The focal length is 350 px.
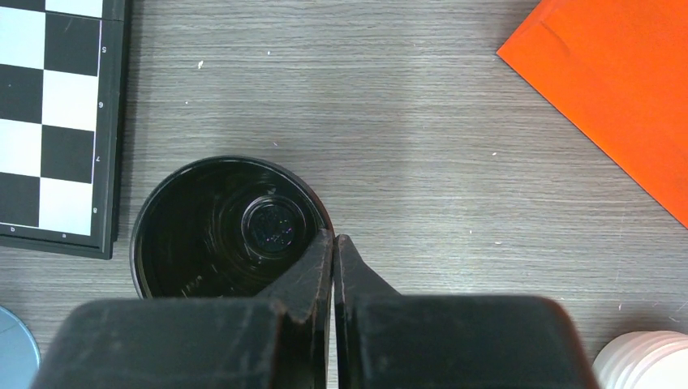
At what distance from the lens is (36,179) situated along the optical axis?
0.234m

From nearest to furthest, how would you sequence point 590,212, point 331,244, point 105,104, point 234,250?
point 331,244, point 234,250, point 105,104, point 590,212

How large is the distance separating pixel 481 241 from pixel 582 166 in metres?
0.088

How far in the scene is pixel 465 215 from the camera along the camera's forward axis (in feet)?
0.827

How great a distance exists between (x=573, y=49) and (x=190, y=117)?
239mm

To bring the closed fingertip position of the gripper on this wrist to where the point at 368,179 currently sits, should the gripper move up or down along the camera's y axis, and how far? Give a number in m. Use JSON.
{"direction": "up", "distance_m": 0.032}

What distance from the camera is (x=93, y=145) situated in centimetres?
23.1

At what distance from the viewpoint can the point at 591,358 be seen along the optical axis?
0.861ft

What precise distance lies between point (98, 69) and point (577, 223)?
34.4 centimetres

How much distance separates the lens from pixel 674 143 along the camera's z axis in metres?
0.189

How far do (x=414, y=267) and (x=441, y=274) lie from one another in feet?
0.069

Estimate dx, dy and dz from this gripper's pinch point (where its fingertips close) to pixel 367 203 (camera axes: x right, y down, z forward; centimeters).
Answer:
(2.3, -1.5, 10.3)

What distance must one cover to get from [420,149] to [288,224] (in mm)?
111

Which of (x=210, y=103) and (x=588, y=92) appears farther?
(x=210, y=103)

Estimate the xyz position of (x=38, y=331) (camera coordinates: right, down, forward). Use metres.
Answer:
(-0.233, 0.102, 0.268)

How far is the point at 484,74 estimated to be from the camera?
241mm

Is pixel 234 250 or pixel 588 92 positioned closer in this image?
pixel 234 250

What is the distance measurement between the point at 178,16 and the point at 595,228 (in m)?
0.331

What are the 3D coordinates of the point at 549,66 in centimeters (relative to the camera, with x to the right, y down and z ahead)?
(12.6, -7.9, 20.9)

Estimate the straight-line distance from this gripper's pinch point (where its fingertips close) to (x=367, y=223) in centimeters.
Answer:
10.7

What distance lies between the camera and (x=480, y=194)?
0.821 ft

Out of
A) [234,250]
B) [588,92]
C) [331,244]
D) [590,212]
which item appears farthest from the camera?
[590,212]

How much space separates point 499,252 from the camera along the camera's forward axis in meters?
0.255

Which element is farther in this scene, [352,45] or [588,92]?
[352,45]

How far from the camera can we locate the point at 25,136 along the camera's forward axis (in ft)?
0.756

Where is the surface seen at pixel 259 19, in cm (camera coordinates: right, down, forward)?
(-5.5, -12.4, 23.9)

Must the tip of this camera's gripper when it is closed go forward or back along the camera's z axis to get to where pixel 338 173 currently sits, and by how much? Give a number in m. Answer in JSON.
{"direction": "forward", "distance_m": 0.101}
